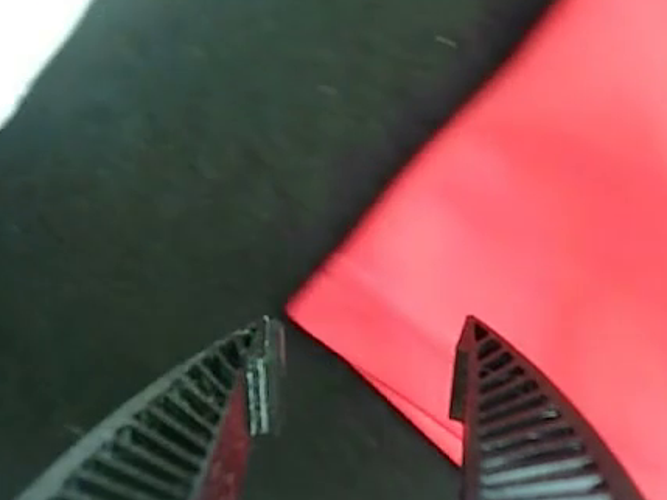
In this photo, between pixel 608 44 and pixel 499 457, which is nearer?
pixel 499 457

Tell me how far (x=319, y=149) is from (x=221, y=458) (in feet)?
0.334

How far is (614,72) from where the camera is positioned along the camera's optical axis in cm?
17.8

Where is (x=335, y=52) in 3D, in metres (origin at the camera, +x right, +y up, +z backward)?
(0.000, 0.052, -0.181)

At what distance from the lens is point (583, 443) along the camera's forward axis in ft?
0.315

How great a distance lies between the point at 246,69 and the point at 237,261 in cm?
5.2

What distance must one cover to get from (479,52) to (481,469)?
119 mm

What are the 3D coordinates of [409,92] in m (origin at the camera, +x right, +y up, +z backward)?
(0.020, 0.041, -0.182)

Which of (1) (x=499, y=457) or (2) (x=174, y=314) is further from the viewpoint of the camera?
(2) (x=174, y=314)

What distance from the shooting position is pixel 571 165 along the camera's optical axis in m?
0.184

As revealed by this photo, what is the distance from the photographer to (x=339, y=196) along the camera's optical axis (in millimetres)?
188

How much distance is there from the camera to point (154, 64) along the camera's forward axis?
7.21 inches

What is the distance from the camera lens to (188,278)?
19.4 centimetres

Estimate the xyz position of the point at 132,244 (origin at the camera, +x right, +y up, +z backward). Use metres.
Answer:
(-0.055, 0.002, -0.193)

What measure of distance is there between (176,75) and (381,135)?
57 mm

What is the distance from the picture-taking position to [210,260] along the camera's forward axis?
0.632 feet

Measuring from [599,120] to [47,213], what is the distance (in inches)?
5.89

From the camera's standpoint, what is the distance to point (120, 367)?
200 millimetres

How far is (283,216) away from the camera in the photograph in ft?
0.622
